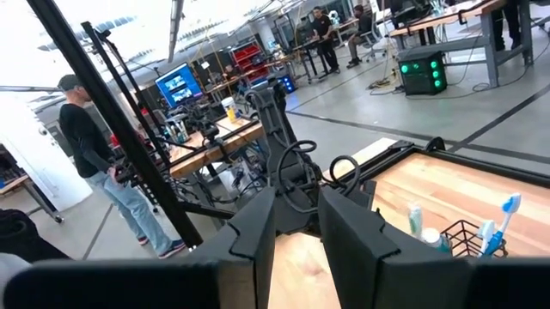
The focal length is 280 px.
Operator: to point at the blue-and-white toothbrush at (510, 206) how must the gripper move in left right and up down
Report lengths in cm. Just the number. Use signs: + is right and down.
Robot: (33, 16)
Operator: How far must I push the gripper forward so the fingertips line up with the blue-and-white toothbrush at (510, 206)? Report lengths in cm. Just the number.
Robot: 25
